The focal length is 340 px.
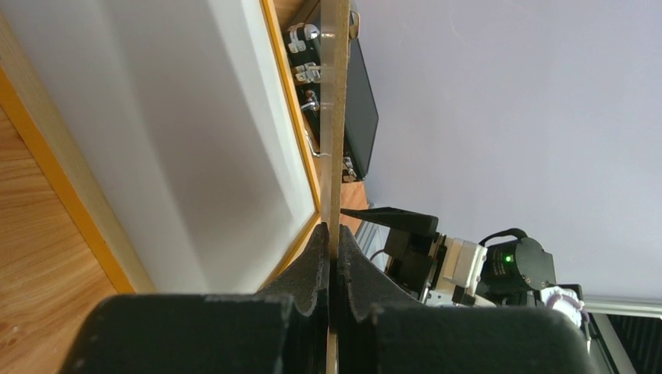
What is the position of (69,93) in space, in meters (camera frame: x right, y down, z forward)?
(-0.180, -0.065, 0.223)

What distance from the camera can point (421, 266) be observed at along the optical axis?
0.363m

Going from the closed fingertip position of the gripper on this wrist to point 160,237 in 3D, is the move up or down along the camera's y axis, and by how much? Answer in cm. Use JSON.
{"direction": "down", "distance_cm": 2.2}

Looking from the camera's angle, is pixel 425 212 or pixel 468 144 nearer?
pixel 468 144

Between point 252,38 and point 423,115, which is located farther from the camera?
point 423,115

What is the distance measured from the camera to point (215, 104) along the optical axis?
35.6 cm

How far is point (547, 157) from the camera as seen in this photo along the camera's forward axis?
75.2 cm

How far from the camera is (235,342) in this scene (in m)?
0.031

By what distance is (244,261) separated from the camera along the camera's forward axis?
39.1cm

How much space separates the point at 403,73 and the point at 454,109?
0.472 ft

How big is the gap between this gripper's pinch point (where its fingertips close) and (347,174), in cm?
48.2

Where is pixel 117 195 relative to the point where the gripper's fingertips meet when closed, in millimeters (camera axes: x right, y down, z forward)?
(-163, -14, 101)

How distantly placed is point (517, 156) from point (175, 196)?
735mm

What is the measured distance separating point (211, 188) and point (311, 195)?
23.1 centimetres

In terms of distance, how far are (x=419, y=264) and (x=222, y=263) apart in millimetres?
211

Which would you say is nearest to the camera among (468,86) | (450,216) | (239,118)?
(239,118)

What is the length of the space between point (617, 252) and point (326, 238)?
0.959 meters

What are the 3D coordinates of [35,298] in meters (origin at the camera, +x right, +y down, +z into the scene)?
(-0.183, 0.066, 0.202)

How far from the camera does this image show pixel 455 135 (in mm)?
795

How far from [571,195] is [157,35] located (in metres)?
0.860

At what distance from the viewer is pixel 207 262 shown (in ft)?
1.101

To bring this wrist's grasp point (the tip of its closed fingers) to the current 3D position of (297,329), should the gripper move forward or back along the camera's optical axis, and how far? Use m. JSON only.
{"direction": "back", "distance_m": 0.113}

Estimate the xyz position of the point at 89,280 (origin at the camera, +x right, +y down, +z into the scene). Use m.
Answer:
(-0.171, 0.062, 0.231)

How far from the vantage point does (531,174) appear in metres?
0.779

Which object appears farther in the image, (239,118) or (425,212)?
(425,212)

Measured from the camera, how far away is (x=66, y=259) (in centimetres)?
21.8

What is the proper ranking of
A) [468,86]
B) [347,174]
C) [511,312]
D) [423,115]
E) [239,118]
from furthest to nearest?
[423,115] > [468,86] > [347,174] > [239,118] > [511,312]
